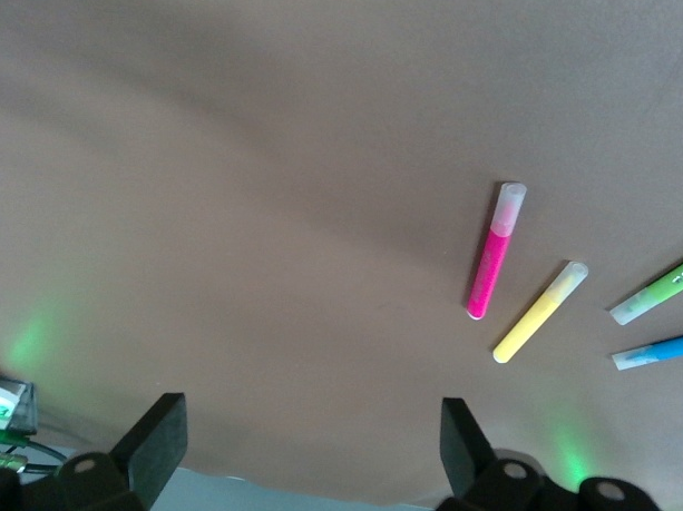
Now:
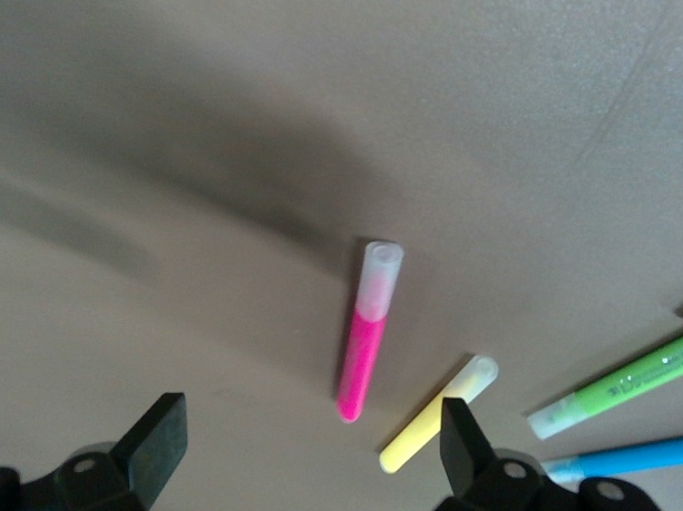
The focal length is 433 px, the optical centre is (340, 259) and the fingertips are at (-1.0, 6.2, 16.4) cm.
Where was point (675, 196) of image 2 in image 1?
out of view
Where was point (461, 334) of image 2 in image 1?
[562, 245]
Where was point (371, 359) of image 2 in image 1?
[498, 265]
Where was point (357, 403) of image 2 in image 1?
[484, 303]
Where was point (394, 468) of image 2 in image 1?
[505, 359]
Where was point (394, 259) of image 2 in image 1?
[520, 194]
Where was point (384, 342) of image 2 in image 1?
[505, 254]
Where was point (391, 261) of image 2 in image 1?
[518, 194]
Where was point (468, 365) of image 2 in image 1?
[566, 269]
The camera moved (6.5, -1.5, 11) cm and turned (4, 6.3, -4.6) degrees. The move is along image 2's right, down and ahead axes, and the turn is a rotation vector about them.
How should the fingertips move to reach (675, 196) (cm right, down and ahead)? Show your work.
In image 1: out of view, so can't triangulate
Depth ≈ 16.4 cm
Right of the camera = (x − centre x) × depth / focal length = (675 − 340) × 16.4 / 433 = 12.7 cm
Down from the camera = (y − centre y) × depth / focal length = (196 − 259) × 16.4 / 433 = -2.4 cm
From the fingertips = (right, down, depth) − fingertips = (12.7, -2.4, 16.4) − (-1.0, 6.2, 16.4) = (13.7, -8.6, 0.0) cm
Between the fingers? no
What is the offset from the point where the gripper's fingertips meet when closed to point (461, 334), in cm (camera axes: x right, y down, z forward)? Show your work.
In image 1: (562, 245)
Lens distortion: small
Without the rotation = (562, 245) rotated by (-4, -6.3, 4.6) degrees = (504, 290)
Parallax in y = 290 − 334 = -44 px
Pixels from centre = 290 − 259 = 31 px
Depth = (focal length × move down − pixels from centre × move ahead) / parallax = (433 × (-1.5) − 31 × 11) / (-44) = (-649.5 − 341) / (-44) = -990.5 / (-44) = 22.5 cm
Right of the camera = (x − centre x) × depth / focal length = (461 − 340) × 22.5 / 433 = 6.3 cm
Down from the camera = (y − centre y) × depth / focal length = (334 − 259) × 22.5 / 433 = 3.9 cm
From the fingertips = (right, down, depth) − fingertips = (6.3, 3.9, 22.5) − (-1.0, 6.2, 16.4) = (7.3, -2.3, 6.1) cm
Between the fingers? no
